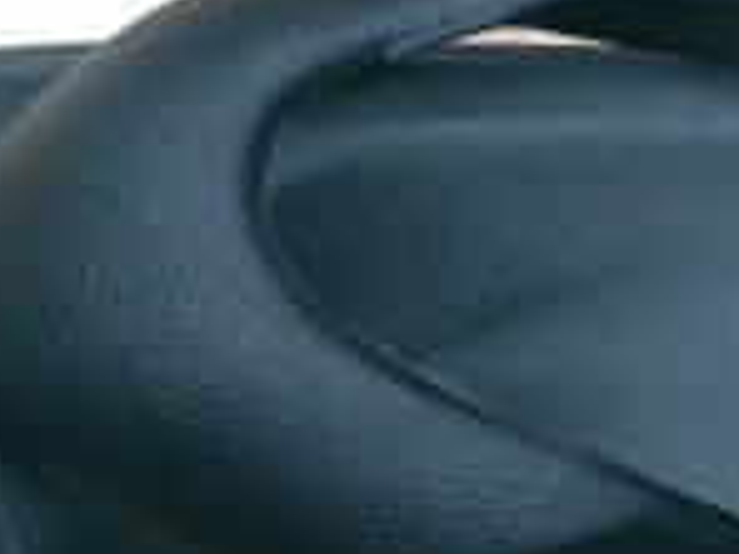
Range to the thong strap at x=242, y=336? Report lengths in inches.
Close to 3.7in.
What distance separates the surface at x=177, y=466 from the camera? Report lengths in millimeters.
The depth is 94mm.
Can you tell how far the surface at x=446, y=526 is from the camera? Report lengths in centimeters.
Estimated at 9.4cm.
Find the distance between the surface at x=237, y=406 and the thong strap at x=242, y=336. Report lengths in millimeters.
It's about 6mm.
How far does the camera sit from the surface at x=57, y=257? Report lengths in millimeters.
96mm from the camera.
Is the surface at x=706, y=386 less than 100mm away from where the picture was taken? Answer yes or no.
No
